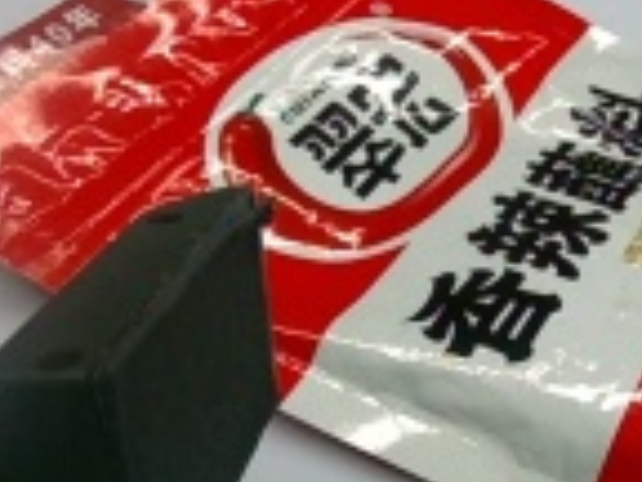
Please identify which of point [314, 216] and point [416, 328] is nearest the camera. Tell me briefly. Point [416, 328], by the look of it.
In the actual world, point [581, 444] is how far from point [349, 328]? Give it in centimetres. Tell me briefly. Looks like 5.0 cm.
So how far is point [314, 216] from point [100, 466]? Give it in centimetres. Tell me briefly. Estimated: 13.9 cm.
Compute the depth of point [581, 444] in camera coordinates. Give it in centimetres. Answer in a sentence. It's roughly 16.4 cm from the lens.
